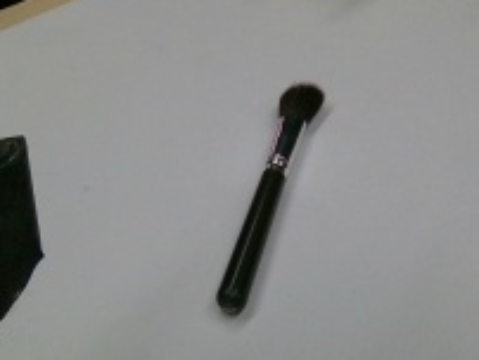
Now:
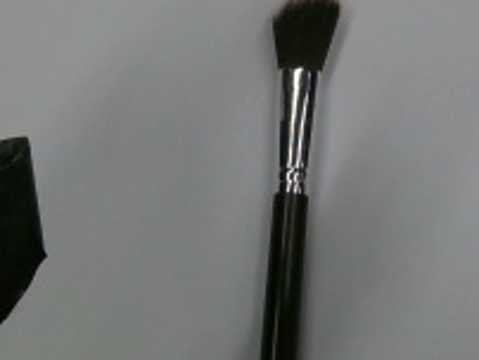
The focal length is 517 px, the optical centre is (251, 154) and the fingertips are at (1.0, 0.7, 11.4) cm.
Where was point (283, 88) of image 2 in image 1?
[281, 124]
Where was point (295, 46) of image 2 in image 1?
[291, 104]
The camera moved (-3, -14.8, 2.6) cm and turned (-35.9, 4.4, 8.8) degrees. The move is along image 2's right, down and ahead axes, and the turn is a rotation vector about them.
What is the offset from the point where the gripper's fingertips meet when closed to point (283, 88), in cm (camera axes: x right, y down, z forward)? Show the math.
Same point in image 1: (281, 124)
Lens distortion: small
Corrected for the turn = (281, 124) rotated by (35.9, -4.4, -8.8) degrees = (206, -269)
Disparity in y = -269 − 88 = -357 px
Pixels from centre = -269 − 154 = -423 px
Depth = (focal length × move down − pixels from centre × move ahead) ÷ disparity = (517 × (-14.8) − (-423) × 2.6) ÷ (-357) = (-7651.6 − (-1099.8)) ÷ (-357) = -6551.8 ÷ (-357) = 18.4 cm
Right of the camera = (x − centre x) × depth ÷ focal length = (283 − 251) × 18.4 ÷ 517 = 1.1 cm
Down from the camera = (y − centre y) × depth ÷ focal length = (88 − 154) × 18.4 ÷ 517 = -2.3 cm
Offset = (right, down, depth) − fingertips = (1.1, -2.3, 18.4) − (1.0, 0.7, 11.4) = (0.1, -3.0, 7.0) cm
Between the fingers? no
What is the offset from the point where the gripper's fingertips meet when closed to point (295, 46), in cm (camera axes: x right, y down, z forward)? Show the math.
Same point in image 1: (291, 104)
Lens distortion: small
Corrected for the turn = (291, 104) rotated by (35.9, -4.4, -8.8) degrees = (214, -305)
Disparity in y = -305 − 46 = -351 px
Pixels from centre = -305 − 154 = -459 px
Depth = (focal length × move down − pixels from centre × move ahead) ÷ disparity = (517 × (-14.8) − (-459) × 2.6) ÷ (-351) = (-7651.6 − (-1193.4)) ÷ (-351) = -6458.2 ÷ (-351) = 18.4 cm
Right of the camera = (x − centre x) × depth ÷ focal length = (295 − 251) × 18.4 ÷ 517 = 1.6 cm
Down from the camera = (y − centre y) × depth ÷ focal length = (46 − 154) × 18.4 ÷ 517 = -3.8 cm
Offset = (right, down, depth) − fingertips = (1.6, -3.8, 18.4) − (1.0, 0.7, 11.4) = (0.6, -4.5, 7.0) cm
Between the fingers? no
